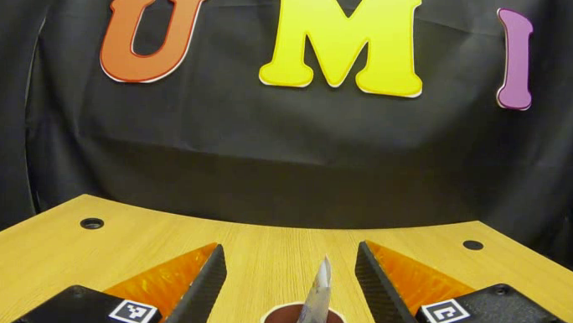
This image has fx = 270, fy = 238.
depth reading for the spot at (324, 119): 50.1 cm
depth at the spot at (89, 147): 52.1 cm
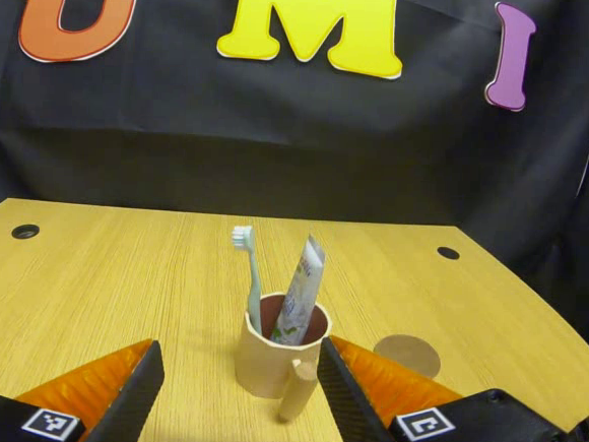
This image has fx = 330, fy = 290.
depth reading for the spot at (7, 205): 47.0 cm
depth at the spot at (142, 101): 47.8 cm
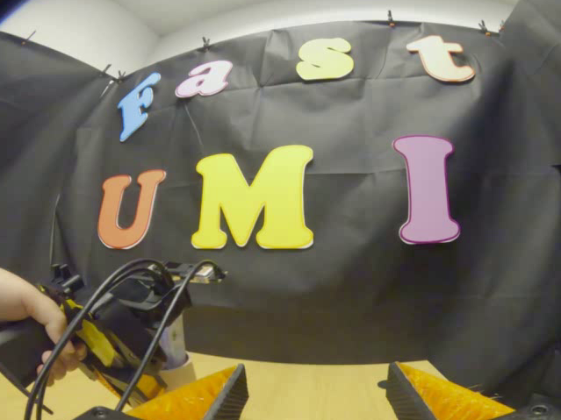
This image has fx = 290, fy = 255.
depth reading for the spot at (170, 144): 95.3 cm
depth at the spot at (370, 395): 42.0 cm
